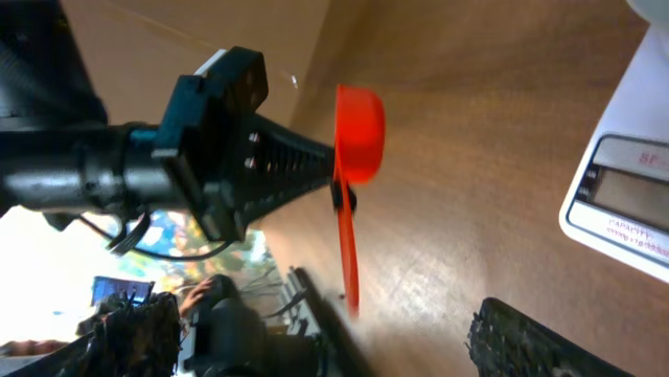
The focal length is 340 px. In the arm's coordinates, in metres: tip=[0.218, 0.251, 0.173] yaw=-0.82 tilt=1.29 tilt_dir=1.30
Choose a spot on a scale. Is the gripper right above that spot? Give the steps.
Scale: pixel (614, 213)
Going straight down, the gripper lands at: (654, 347)
Offset right in the picture ≈ 0.016 m (measured parallel to the ground, though from here the point appears left of the landing spot)
Offset up in the picture ≈ 0.064 m
Picture right, in the arm's axes = (cos(yaw), sin(yaw)) = (cos(-0.82), sin(-0.82)) = (0.682, -0.731)
Picture up, in the arm's axes = (-sin(yaw), cos(yaw)) = (0.731, 0.682)
Move = offset right * picture right + offset up * picture up = 0.016 * (0.682, -0.731) + 0.064 * (0.731, 0.682) = (0.058, 0.032) m
Target = tip + move = (0.218, 0.251) + (0.058, 0.032) = (0.276, 0.283) m
Length of the move = sqrt(0.058^2 + 0.032^2) = 0.066 m
Lined up (within 0.02 m)? 0.066 >= 0.02, so no
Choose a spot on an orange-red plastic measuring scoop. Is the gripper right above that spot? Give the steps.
Orange-red plastic measuring scoop: pixel (361, 119)
Going straight down, the gripper lands at: (654, 347)
Offset right in the picture ≈ -0.025 m
Offset up in the picture ≈ 0.104 m
Picture right, in the arm's axes = (cos(yaw), sin(yaw)) = (cos(-0.82), sin(-0.82)) = (0.682, -0.731)
Picture up, in the arm's axes = (-sin(yaw), cos(yaw)) = (0.731, 0.682)
Move = offset right * picture right + offset up * picture up = -0.025 * (0.682, -0.731) + 0.104 * (0.731, 0.682) = (0.059, 0.089) m
Target = tip + move = (0.218, 0.251) + (0.059, 0.089) = (0.277, 0.340) m
Length of the move = sqrt(0.059^2 + 0.089^2) = 0.107 m
Lined up (within 0.02 m)? 0.107 >= 0.02, so no
